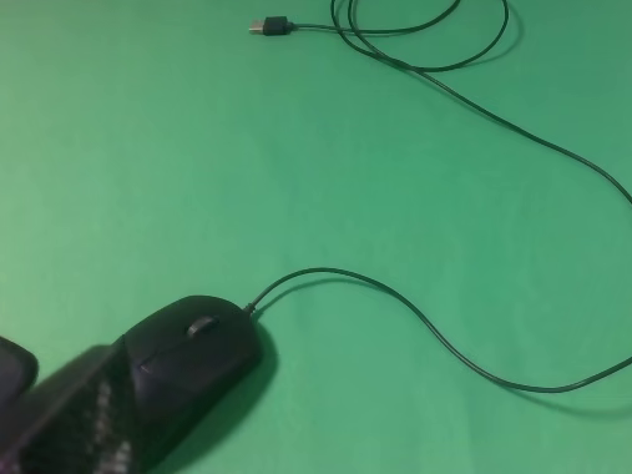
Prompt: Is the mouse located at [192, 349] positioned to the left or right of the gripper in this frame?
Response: left

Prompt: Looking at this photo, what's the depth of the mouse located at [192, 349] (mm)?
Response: 384 millimetres

